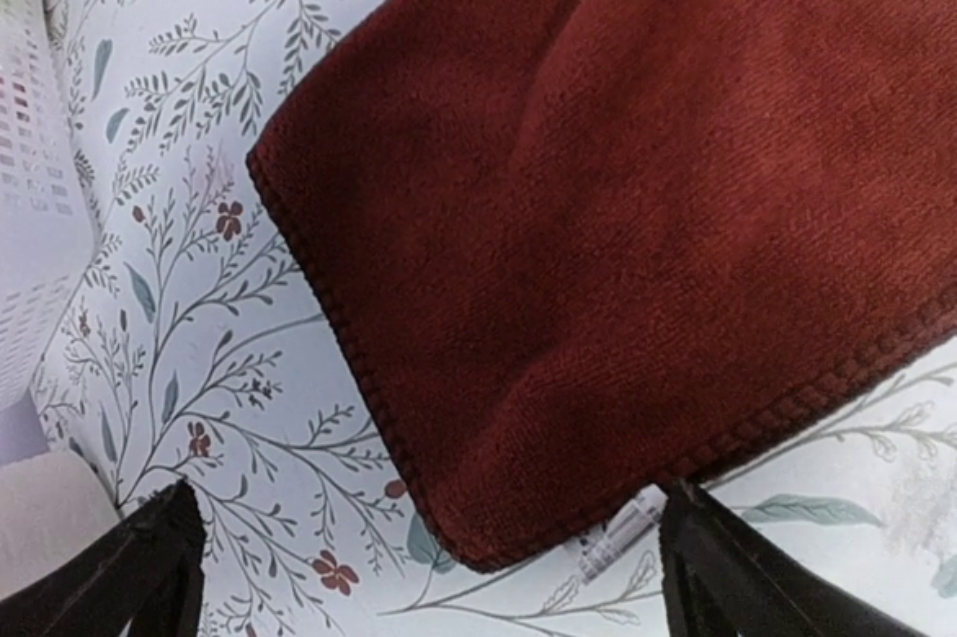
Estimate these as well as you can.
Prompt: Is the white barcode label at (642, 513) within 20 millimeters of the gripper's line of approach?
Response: No.

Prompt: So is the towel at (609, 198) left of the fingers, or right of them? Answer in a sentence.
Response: Relative to the end effector, the towel at (609, 198) falls on the right.

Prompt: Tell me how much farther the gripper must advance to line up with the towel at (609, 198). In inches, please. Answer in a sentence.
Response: The forward distance from the fingertips along the gripper's pointing direction to the towel at (609, 198) is 1.5 inches.

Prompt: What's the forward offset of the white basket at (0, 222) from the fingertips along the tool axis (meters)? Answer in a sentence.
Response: Counting only the direction the gripper points, the white basket at (0, 222) is ahead of the jaw tips by 0.098 meters.

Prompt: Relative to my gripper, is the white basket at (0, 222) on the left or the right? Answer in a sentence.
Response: To center on the white basket at (0, 222), the arm must translate left.

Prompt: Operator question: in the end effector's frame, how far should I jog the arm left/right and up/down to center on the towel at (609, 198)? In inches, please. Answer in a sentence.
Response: The alignment correction needed for the towel at (609, 198) in the gripper's own frame is 1.4 inches to the right and 1.9 inches up.

